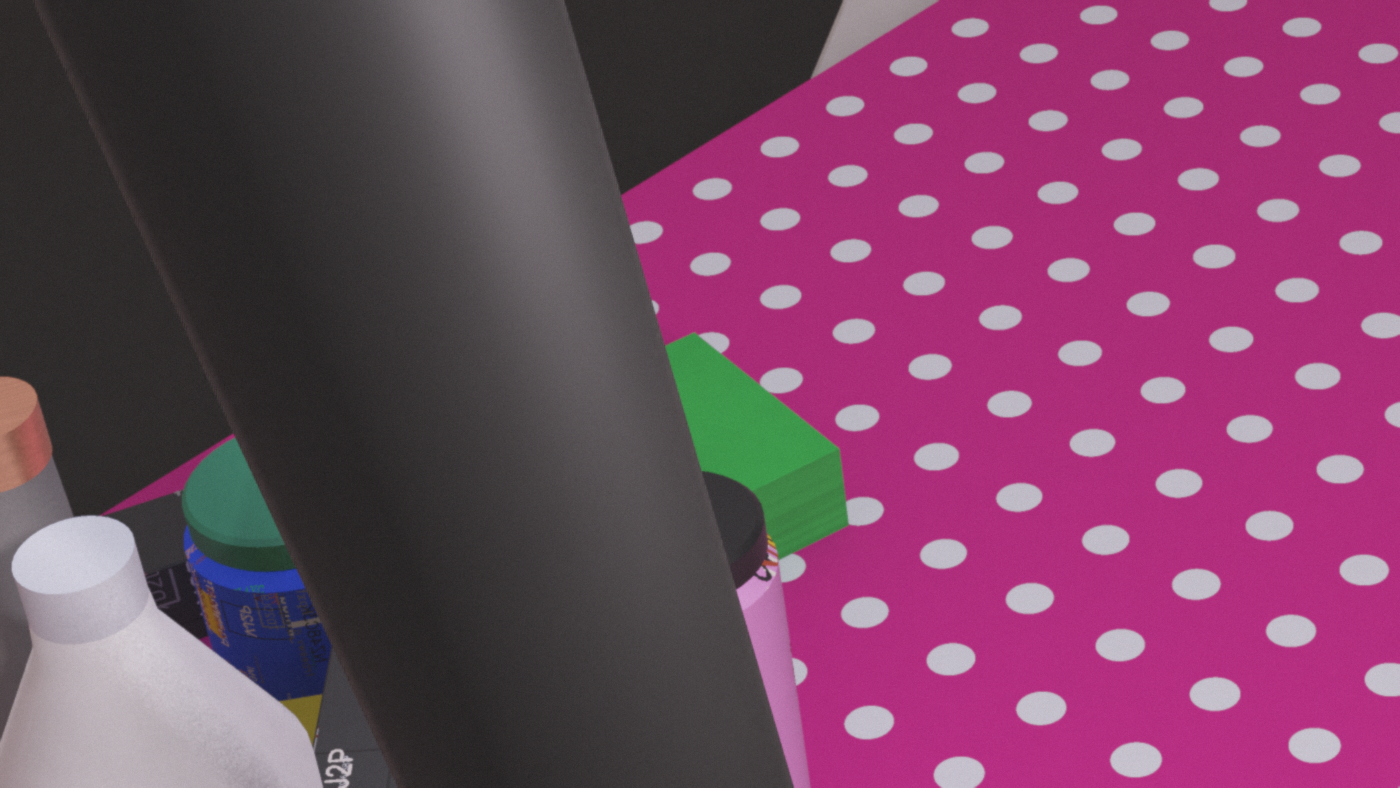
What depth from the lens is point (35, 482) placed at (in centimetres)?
85.8

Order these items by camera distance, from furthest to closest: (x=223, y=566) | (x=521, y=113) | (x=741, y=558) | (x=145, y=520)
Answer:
(x=145, y=520)
(x=223, y=566)
(x=741, y=558)
(x=521, y=113)

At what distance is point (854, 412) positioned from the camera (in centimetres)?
131.6

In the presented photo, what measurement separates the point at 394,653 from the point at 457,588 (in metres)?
0.026

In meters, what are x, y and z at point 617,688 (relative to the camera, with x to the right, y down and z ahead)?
(-0.014, 0.049, 0.541)

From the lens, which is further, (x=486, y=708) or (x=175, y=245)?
(x=486, y=708)

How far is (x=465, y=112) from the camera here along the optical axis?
44.4 centimetres

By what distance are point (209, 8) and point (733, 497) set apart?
25.73 inches

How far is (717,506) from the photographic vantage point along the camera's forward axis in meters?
1.057

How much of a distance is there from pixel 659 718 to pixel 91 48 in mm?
177

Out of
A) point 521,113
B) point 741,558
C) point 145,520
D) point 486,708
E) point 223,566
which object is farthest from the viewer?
point 145,520

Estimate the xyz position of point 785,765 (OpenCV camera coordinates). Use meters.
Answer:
(0.017, 0.072, 0.628)

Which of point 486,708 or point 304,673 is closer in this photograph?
point 486,708

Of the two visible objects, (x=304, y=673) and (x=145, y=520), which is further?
(x=145, y=520)

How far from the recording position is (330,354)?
0.469m

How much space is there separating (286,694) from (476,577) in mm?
670

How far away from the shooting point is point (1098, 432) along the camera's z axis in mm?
1285

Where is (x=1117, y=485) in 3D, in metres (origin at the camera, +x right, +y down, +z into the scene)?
(0.163, 0.036, 1.256)

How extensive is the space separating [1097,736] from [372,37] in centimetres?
75.8

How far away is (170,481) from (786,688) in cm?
36.3

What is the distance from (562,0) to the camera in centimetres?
47.5

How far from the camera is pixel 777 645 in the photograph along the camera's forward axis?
1066 mm

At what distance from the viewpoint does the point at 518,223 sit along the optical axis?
46.4cm
